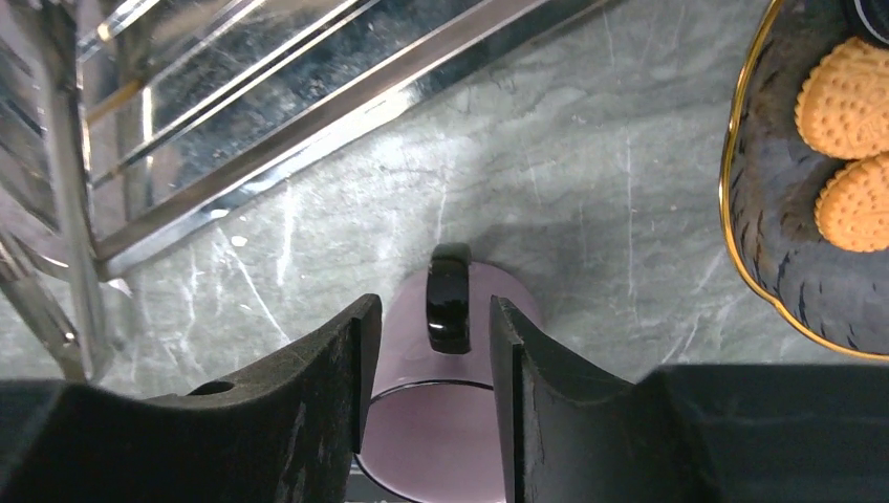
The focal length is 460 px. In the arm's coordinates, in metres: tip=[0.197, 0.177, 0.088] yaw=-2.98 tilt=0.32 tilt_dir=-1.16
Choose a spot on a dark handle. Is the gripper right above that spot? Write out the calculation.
Dark handle: at (452, 256)
Where the gripper would land: (439, 285)
Offset right in the picture: about 0.003 m
Offset up in the picture: about 0.002 m
Picture right, in the arm's axes = (cos(yaw), sin(yaw)) = (cos(-2.98), sin(-2.98)) = (-0.987, -0.161)
Picture up, in the arm's axes = (-sin(yaw), cos(yaw)) = (0.161, -0.987)
Move = offset right * picture right + offset up * picture up = 0.003 * (-0.987, -0.161) + 0.002 * (0.161, -0.987) = (-0.003, -0.002) m
Goal = tip + move = (0.197, 0.177) + (-0.003, -0.002) = (0.194, 0.175) m
Distance to move = sqrt((-0.003)^2 + (-0.002)^2) = 0.004 m
Lined up (within 0.02 m)? 0.004 < 0.02, so yes
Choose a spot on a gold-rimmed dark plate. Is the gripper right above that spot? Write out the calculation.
Gold-rimmed dark plate: at (822, 283)
Where the gripper would land: (439, 285)
Offset right in the picture: about 0.181 m
Offset up in the picture: about -0.037 m
Picture right, in the arm's axes = (cos(yaw), sin(yaw)) = (cos(-2.98), sin(-2.98)) = (-0.987, -0.161)
Picture up, in the arm's axes = (-sin(yaw), cos(yaw)) = (0.161, -0.987)
Move = offset right * picture right + offset up * picture up = 0.181 * (-0.987, -0.161) + (-0.037) * (0.161, -0.987) = (-0.185, 0.007) m
Goal = tip + move = (0.197, 0.177) + (-0.185, 0.007) = (0.012, 0.184) m
Distance to move = sqrt((-0.185)^2 + 0.007^2) = 0.185 m
Lined up (within 0.02 m)? 0.185 >= 0.02, so no
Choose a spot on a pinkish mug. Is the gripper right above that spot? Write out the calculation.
Pinkish mug: at (430, 447)
Where the gripper would land: (439, 285)
Offset right in the picture: about -0.005 m
Offset up in the picture: about -0.085 m
Picture right, in the arm's axes = (cos(yaw), sin(yaw)) = (cos(-2.98), sin(-2.98)) = (-0.987, -0.161)
Picture up, in the arm's axes = (-sin(yaw), cos(yaw)) = (0.161, -0.987)
Move = offset right * picture right + offset up * picture up = -0.005 * (-0.987, -0.161) + (-0.085) * (0.161, -0.987) = (-0.009, 0.085) m
Goal = tip + move = (0.197, 0.177) + (-0.009, 0.085) = (0.188, 0.262) m
Distance to move = sqrt((-0.009)^2 + 0.085^2) = 0.085 m
Lined up (within 0.02 m)? 0.085 >= 0.02, so no
